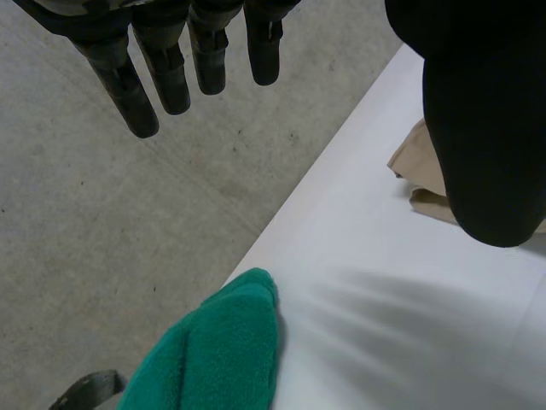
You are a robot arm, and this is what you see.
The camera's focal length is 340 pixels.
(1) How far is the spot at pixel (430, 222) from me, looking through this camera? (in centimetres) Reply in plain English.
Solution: Maybe 28.6 centimetres.
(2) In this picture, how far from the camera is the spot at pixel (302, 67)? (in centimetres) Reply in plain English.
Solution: It's 76.0 centimetres away.
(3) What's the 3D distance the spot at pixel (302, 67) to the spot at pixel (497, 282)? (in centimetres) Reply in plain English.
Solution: Roughly 67.1 centimetres.
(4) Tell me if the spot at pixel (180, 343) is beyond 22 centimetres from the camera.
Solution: yes
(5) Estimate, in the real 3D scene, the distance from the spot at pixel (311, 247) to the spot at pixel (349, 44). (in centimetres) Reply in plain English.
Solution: It comes to 59.6 centimetres.
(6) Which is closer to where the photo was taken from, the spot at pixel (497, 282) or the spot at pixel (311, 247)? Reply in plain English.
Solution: The spot at pixel (497, 282) is closest.
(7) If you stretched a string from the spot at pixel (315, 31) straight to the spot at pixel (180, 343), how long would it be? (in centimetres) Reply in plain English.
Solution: 74.1 centimetres
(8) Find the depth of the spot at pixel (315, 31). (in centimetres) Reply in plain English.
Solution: It's roughly 77.7 centimetres from the lens.
